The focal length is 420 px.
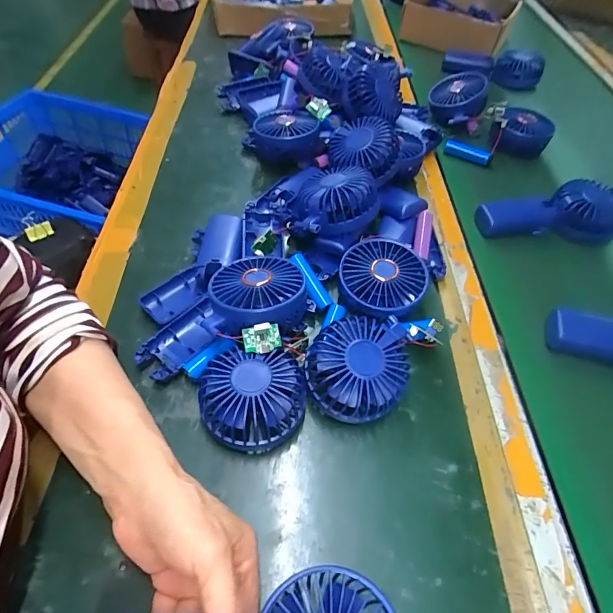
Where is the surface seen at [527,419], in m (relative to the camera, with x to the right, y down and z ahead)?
(0.194, 0.100, 0.367)

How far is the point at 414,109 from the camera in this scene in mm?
686

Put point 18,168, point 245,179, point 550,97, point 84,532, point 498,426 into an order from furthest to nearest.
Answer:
point 18,168 → point 550,97 → point 245,179 → point 498,426 → point 84,532

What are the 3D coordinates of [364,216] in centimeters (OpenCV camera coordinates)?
(6.2, -9.6, 44.5)

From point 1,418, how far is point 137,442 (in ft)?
0.243

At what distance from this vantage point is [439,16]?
2.950 ft

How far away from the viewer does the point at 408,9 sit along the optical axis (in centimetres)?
92.0

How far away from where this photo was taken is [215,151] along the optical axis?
602mm

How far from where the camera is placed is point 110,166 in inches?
58.85

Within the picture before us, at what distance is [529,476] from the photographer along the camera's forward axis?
0.335 m

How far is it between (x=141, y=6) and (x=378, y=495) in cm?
182.4

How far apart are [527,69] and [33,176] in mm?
1497

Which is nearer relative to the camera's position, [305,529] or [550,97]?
[305,529]

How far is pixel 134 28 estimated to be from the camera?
6.390 feet

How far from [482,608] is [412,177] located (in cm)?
48.9

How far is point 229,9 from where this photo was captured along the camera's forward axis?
2.896 feet

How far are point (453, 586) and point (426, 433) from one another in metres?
0.109

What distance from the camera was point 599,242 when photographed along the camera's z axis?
531mm

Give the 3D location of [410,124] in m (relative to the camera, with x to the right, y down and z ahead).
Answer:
(0.155, -0.271, 0.621)

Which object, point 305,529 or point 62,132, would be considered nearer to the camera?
point 305,529

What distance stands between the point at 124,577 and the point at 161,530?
92 mm

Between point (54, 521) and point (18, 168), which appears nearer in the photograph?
point (54, 521)

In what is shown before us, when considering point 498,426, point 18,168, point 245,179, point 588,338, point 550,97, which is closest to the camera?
point 498,426
